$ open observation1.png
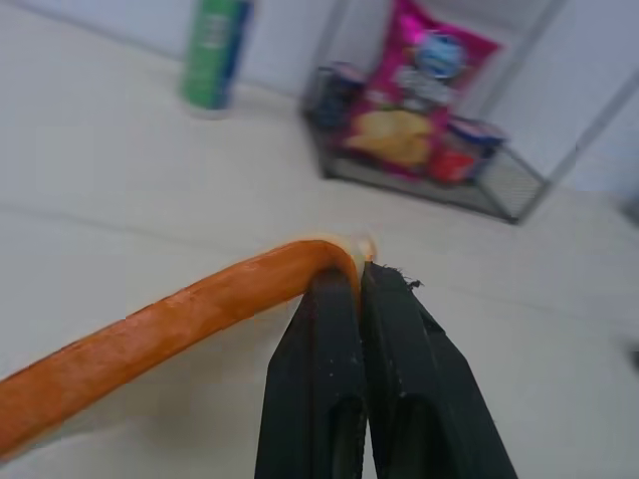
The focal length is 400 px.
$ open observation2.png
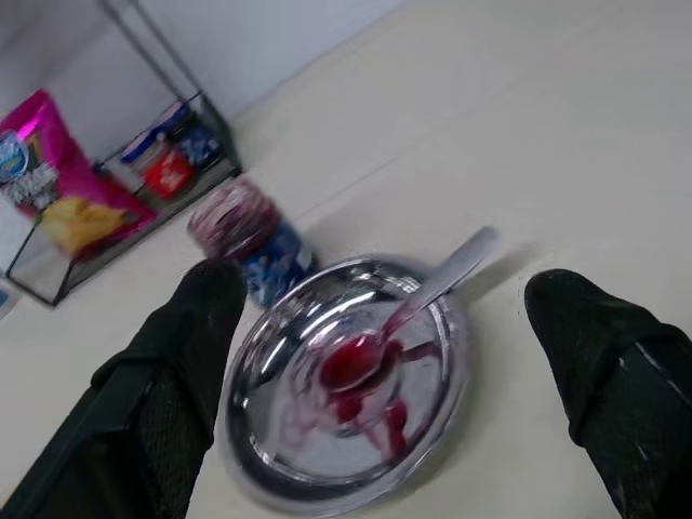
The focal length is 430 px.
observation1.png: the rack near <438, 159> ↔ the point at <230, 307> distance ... 50.7 cm
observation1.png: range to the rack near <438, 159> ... 54.2 cm
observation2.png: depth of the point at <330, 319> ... 27.2 cm
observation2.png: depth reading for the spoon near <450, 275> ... 22.6 cm
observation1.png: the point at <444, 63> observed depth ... 44.0 cm
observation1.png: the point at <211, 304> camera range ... 8.4 cm
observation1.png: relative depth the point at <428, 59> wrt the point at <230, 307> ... 34.8 cm
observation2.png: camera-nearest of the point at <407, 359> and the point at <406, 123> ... the point at <407, 359>
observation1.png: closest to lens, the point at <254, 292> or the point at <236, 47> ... the point at <254, 292>
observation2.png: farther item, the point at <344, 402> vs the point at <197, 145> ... the point at <197, 145>
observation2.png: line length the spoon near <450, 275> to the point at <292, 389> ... 11.5 cm
